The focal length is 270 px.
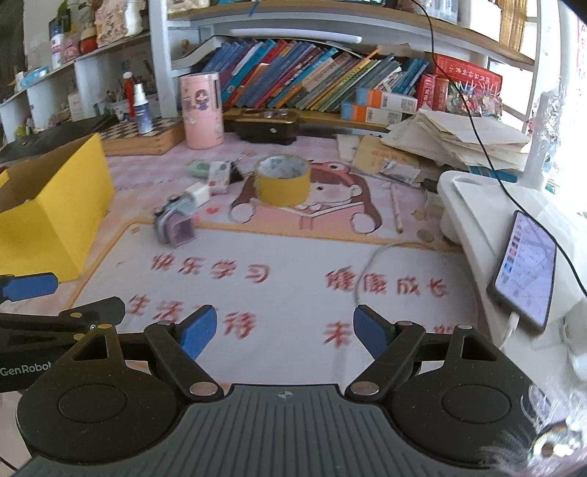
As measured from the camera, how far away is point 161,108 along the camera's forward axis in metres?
0.601

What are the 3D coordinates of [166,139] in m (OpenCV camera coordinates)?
(-0.257, -0.228, 0.531)

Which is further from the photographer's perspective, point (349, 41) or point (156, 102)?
point (156, 102)

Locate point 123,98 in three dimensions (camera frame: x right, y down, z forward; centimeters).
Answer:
(-55.6, -50.2, 73.2)

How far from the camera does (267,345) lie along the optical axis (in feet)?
0.721

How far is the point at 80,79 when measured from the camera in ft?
2.008

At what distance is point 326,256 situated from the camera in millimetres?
301

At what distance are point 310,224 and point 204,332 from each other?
251 millimetres

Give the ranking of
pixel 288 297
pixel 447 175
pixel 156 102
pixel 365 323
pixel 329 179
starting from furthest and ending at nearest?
1. pixel 156 102
2. pixel 329 179
3. pixel 447 175
4. pixel 288 297
5. pixel 365 323

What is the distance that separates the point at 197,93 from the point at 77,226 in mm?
344

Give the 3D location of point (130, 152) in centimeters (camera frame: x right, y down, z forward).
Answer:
(-35.4, -21.2, 53.6)

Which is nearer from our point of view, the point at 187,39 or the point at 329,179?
the point at 329,179

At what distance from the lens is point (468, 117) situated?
1.515 ft

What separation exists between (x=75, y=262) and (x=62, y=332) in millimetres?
218

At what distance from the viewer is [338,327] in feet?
0.765

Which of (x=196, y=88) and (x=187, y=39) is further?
(x=187, y=39)

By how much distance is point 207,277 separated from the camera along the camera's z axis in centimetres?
27.6

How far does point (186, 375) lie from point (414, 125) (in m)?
0.613

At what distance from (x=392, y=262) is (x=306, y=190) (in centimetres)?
15.5

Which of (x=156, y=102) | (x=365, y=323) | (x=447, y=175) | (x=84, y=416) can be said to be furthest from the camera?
(x=156, y=102)

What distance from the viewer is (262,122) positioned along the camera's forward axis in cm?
52.7

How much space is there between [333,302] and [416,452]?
22.1cm

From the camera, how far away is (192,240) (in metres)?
0.319
